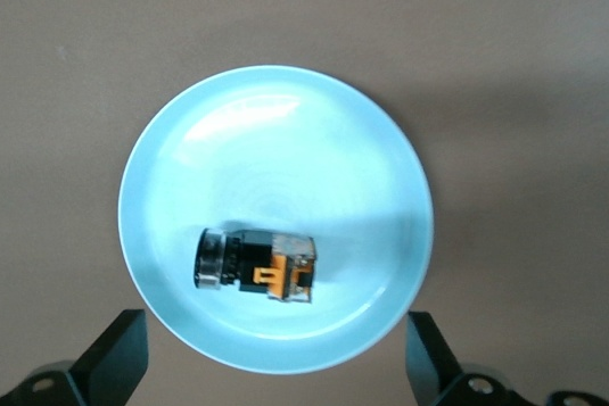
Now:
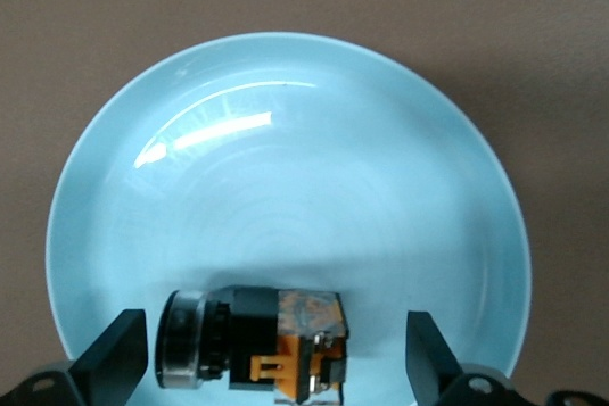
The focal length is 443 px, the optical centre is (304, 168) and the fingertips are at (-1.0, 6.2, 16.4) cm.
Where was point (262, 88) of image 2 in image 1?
[269, 99]
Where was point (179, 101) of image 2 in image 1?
[213, 104]
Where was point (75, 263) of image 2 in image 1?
[136, 211]
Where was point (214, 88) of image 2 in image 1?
[237, 97]
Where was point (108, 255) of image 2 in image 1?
[158, 206]
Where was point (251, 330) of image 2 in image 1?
[255, 251]
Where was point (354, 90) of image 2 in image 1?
[329, 105]
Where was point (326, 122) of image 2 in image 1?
[310, 124]
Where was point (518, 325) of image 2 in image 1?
[422, 267]
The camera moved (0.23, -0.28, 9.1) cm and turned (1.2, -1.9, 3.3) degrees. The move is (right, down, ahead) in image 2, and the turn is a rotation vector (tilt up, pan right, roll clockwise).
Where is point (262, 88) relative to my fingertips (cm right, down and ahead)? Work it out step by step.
Match in image 1: (269, 99)
Lens distortion: small, but the parallax is too slight for a reliable depth
Depth by eye: about 17.0 cm
Right of the camera = (x - centre x) * depth / focal length = (262 - 304) * 17.0 / 443 = -1.6 cm
Down from the camera = (y - centre y) * depth / focal length = (88 - 168) * 17.0 / 443 = -3.1 cm
From the fingertips = (right, down, depth) - fingertips = (-1.6, -3.1, 17.0) - (-1.0, 6.2, 16.4) = (-0.6, -9.3, 0.6) cm
Would closing now pinch that exact spot? no
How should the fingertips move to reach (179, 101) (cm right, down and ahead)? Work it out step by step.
Match in image 1: (213, 104)
Lens distortion: small
With the camera's turn undone = (213, 104) rotated by (-1.2, 1.9, -3.3) degrees = (225, 119)
Disparity in x = 225 - 179 = 46 px
Pixels from centre = 225 - 304 = -79 px
Depth = (focal length * move right - pixels from centre * move ahead) / disparity = (443 * 0.23 - (-79) * 9.1) / 46 = (101.89 - (-718.9)) / 46 = 820.79 / 46 = 17.8 cm
Right of the camera = (x - centre x) * depth / focal length = (179 - 304) * 17.8 / 443 = -5.0 cm
Down from the camera = (y - centre y) * depth / focal length = (101 - 168) * 17.8 / 443 = -2.7 cm
From the fingertips = (right, down, depth) - fingertips = (-5.0, -2.7, 17.8) - (-1.0, 6.2, 16.4) = (-4.0, -8.9, 1.4) cm
Would closing now pinch that exact spot? no
